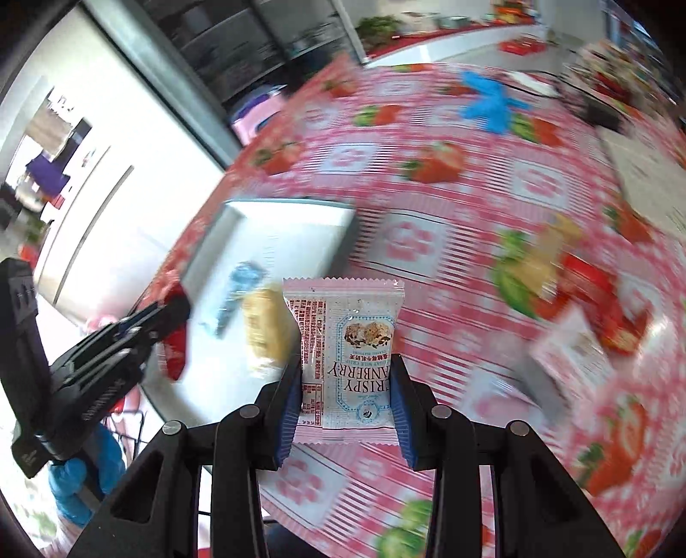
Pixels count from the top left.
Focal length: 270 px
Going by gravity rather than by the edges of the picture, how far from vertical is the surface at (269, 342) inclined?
approximately 86 deg
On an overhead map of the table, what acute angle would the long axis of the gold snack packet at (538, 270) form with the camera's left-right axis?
approximately 36 deg
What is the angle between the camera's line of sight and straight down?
approximately 34 deg
